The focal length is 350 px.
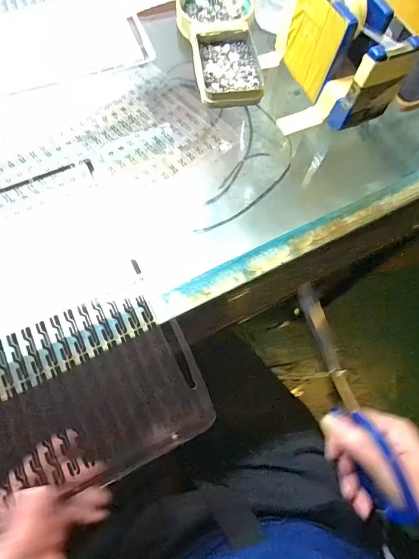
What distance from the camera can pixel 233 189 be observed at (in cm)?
48.8

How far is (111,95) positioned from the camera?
12.88 inches

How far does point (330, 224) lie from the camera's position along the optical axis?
29.7 cm

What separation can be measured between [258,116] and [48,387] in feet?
1.58

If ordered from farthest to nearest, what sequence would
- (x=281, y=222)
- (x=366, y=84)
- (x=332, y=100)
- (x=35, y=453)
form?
(x=281, y=222)
(x=332, y=100)
(x=366, y=84)
(x=35, y=453)

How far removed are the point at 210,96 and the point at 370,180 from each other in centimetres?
36.5

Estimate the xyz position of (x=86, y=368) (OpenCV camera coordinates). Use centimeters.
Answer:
(-8.5, 6.1, 23.7)

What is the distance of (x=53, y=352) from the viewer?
0.780 feet

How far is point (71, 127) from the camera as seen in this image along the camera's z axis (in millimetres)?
310

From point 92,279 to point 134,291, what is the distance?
0.109 ft

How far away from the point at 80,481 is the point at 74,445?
22mm

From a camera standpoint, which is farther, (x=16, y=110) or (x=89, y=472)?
(x=16, y=110)

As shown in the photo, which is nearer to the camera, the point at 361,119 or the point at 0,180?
the point at 0,180

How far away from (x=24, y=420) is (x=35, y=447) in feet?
0.06

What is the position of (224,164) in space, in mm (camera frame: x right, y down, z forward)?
(21, -170, 506)

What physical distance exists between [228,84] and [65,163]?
175 millimetres

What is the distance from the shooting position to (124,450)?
23.3 cm

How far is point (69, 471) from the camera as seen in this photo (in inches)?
8.75

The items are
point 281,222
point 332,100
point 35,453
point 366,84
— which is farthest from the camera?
point 281,222

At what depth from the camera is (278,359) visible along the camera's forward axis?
42.4 centimetres

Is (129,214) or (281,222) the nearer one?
(129,214)

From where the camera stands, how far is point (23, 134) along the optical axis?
30.4 cm

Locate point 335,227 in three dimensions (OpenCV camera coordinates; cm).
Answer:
(10.7, -4.4, 29.6)
